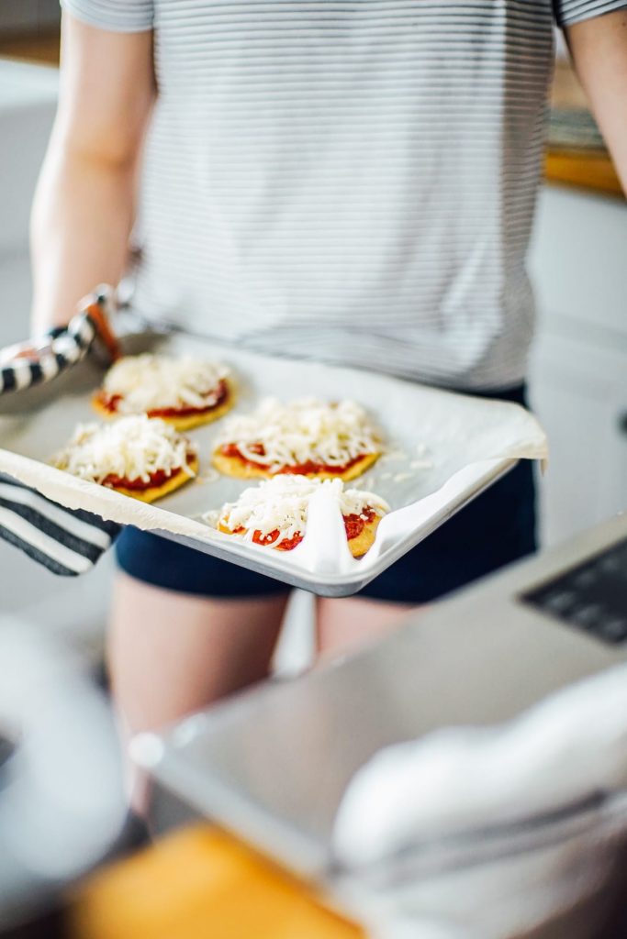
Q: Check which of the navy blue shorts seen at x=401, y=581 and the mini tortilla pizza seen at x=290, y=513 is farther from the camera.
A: the navy blue shorts
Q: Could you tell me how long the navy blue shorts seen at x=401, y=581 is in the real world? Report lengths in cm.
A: 31.5 cm
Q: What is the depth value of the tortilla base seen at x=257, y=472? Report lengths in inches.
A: 43.2 in
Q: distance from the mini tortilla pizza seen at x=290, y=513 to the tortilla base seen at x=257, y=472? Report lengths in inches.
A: 4.7 in
